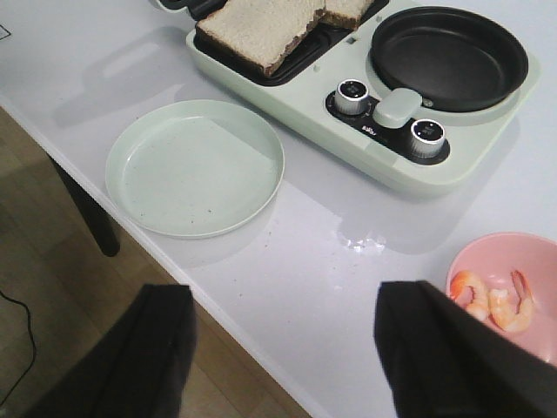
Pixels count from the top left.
distance camera to the spot at pixel (x=55, y=233) (m): 1.34
camera proximity the spot at pixel (x=327, y=275) vs the spot at pixel (x=239, y=130): spot at pixel (x=327, y=275)
closer one (the spot at pixel (x=327, y=331), the spot at pixel (x=420, y=367)): spot at pixel (x=420, y=367)
the spot at pixel (x=66, y=258)/the spot at pixel (x=75, y=105) farther from lens: spot at pixel (x=66, y=258)
distance from the spot at pixel (x=327, y=331) to the spot at pixel (x=420, y=367) (m): 0.30
estimated 3D distance, the spot at pixel (x=75, y=105) to the spot at pixel (x=239, y=130) (m): 0.21
